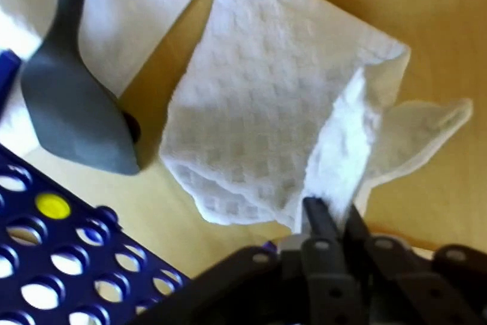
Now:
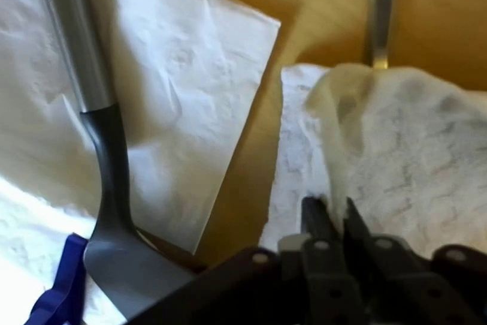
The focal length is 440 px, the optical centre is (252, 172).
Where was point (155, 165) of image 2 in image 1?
[107, 8]
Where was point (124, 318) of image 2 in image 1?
[37, 139]
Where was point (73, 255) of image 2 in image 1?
[5, 70]
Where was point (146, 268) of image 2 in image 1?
[78, 91]
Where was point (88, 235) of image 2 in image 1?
[27, 54]
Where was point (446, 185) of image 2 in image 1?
[323, 82]
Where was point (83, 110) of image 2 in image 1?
out of view
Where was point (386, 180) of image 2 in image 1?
[286, 65]
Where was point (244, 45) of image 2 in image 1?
out of view
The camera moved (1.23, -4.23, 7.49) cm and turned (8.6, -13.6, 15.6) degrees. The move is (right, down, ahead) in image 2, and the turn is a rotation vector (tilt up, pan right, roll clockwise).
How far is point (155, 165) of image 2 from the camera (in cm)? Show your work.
Match in image 1: (107, 8)
Lens distortion: small
Without the rotation = (107, 8) rotated by (-8.6, 13.6, -15.6) degrees = (192, 113)
Disparity in y = 113 − 165 = -52 px
Pixels from centre = 113 − 172 = -59 px
Depth = (focal length × move down − pixels from centre × move ahead) / disparity = (440 × (-4.23) − (-59) × 7.49) / (-52) = (-1861.2 − (-441.91)) / (-52) = -1419.29 / (-52) = 27.3 cm
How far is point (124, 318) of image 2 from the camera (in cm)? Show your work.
Match in image 1: (37, 139)
Lens distortion: small
Without the rotation = (37, 139) rotated by (-8.6, 13.6, -15.6) degrees = (160, 246)
Disparity in y = 246 − 318 = -72 px
Pixels from centre = 246 − 172 = 74 px
Depth = (focal length × move down − pixels from centre × move ahead) / disparity = (440 × (-4.23) − 74 × 7.49) / (-72) = (-1861.2 − 554.26) / (-72) = -2415.46 / (-72) = 33.5 cm
